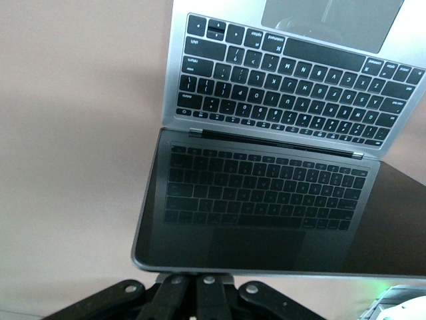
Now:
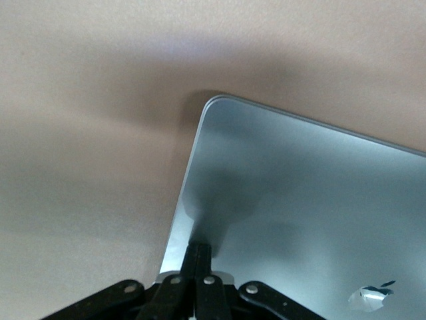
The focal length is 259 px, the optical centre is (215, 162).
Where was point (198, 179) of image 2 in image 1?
out of view
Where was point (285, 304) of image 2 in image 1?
on the gripper
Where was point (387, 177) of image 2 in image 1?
out of view
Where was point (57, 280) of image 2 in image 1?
[98, 67]
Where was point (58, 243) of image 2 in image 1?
[97, 27]
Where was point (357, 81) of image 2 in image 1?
out of view
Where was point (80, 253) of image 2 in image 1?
[113, 37]
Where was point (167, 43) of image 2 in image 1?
out of view
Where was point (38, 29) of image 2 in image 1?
out of view
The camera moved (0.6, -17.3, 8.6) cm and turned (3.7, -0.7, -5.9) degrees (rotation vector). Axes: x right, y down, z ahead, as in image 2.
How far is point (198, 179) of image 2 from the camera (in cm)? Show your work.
Same point in image 1: out of view, so can't triangulate
Depth by eye ~ 14.0 cm
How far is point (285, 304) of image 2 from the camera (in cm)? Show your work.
Same point in image 1: it moves with the camera, so can't triangulate
Depth by eye ~ 9.9 cm
